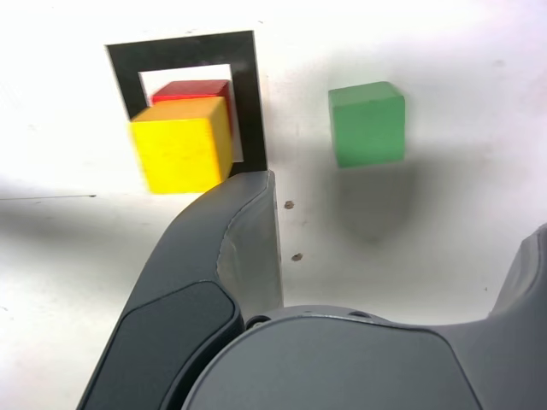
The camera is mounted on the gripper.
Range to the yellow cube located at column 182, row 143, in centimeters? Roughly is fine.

The yellow cube located at column 182, row 143 sits about 16 cm away.

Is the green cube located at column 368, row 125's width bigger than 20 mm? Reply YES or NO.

YES

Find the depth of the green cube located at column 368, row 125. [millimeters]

About 195 mm from the camera.

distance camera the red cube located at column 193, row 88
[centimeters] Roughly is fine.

Somewhere near 20 cm.

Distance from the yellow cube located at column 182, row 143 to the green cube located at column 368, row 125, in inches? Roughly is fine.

That's roughly 4 in.

